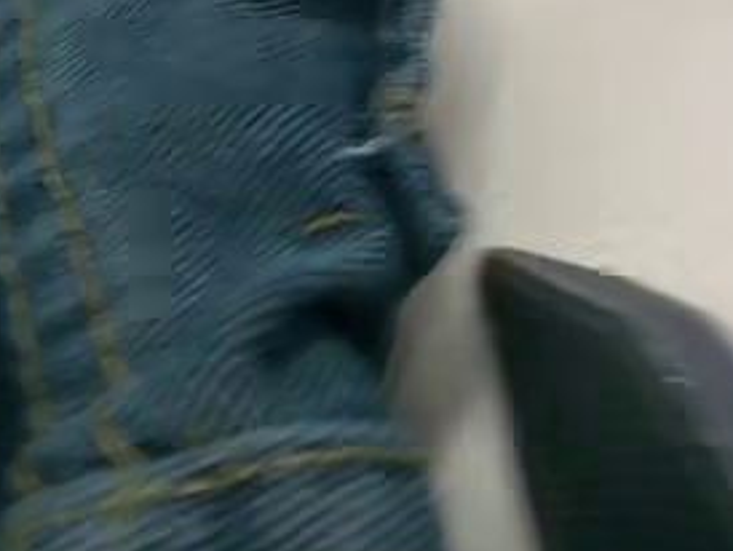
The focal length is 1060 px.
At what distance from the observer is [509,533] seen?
91 mm

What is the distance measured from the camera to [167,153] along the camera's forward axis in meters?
0.094

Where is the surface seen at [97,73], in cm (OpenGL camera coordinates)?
(-2.6, 2.0, -10.0)

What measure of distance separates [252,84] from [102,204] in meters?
0.018

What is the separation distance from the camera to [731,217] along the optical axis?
107 mm

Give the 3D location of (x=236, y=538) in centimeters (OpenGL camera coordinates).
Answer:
(-0.9, -1.8, -7.2)

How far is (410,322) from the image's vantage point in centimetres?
9.8

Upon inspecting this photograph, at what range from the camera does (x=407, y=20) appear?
100 mm

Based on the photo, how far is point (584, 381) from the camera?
82 mm

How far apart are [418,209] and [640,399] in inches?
1.03

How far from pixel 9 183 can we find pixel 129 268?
18 millimetres

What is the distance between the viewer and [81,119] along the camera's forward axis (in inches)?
3.86

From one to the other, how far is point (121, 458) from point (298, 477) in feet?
0.046

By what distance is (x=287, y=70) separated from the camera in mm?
98

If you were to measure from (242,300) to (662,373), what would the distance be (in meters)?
0.032

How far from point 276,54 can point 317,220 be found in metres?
0.018

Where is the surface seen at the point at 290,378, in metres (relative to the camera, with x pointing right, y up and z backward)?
(-0.006, -0.008, -0.082)

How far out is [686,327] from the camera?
79mm
